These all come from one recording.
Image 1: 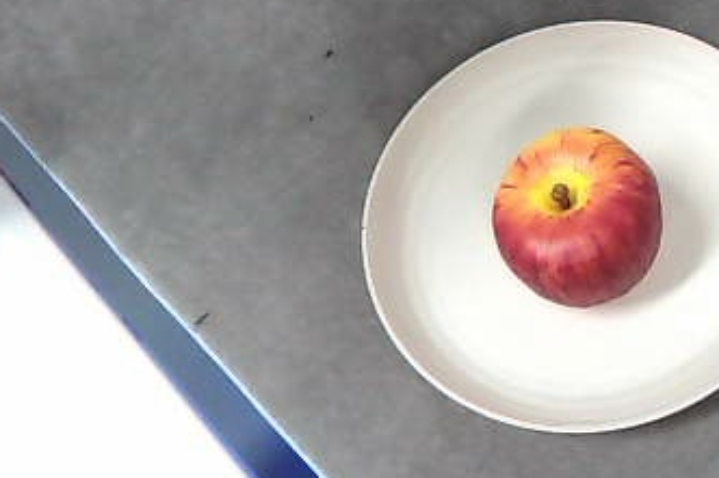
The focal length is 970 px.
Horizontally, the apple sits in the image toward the right.
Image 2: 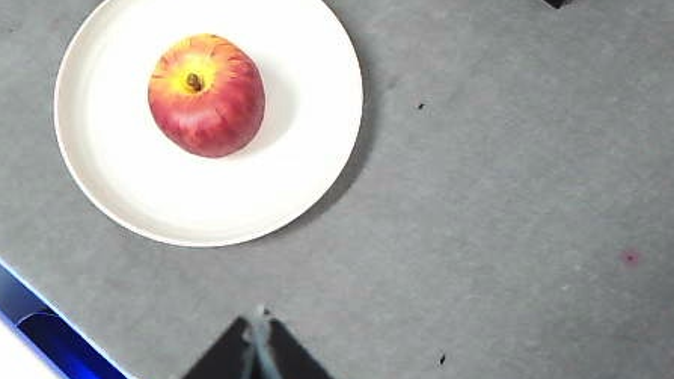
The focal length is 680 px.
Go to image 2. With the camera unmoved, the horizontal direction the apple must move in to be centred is right.
